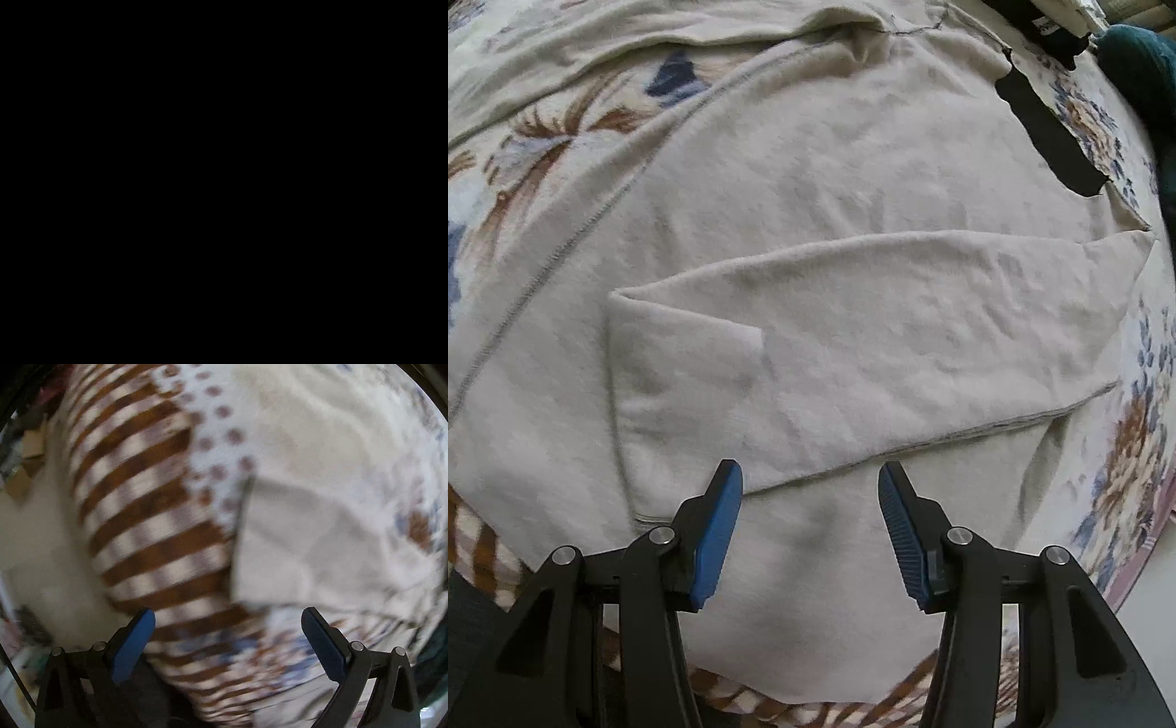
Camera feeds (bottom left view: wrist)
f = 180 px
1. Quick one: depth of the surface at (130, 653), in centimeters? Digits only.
7.2
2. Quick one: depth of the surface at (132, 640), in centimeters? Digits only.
7.8
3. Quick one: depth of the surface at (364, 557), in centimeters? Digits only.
12.0
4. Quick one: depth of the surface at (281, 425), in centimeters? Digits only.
9.0
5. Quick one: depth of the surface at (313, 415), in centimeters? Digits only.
8.8
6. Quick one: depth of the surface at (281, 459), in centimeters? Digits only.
9.8
